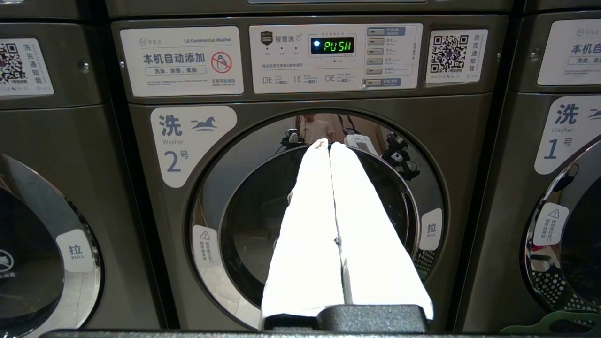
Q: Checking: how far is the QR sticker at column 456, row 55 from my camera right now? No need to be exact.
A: 53 cm
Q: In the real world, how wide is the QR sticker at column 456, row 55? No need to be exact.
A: 10 cm
